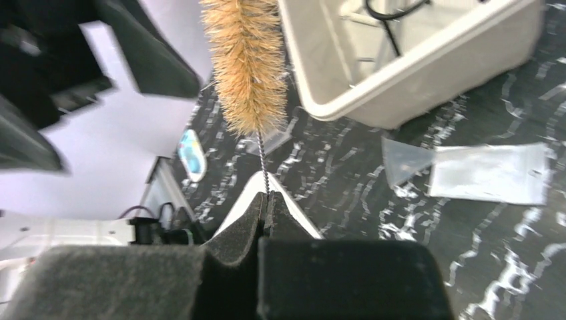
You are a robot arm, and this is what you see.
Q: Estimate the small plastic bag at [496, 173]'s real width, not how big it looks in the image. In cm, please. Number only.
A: 5.8
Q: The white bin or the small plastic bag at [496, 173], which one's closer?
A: white bin
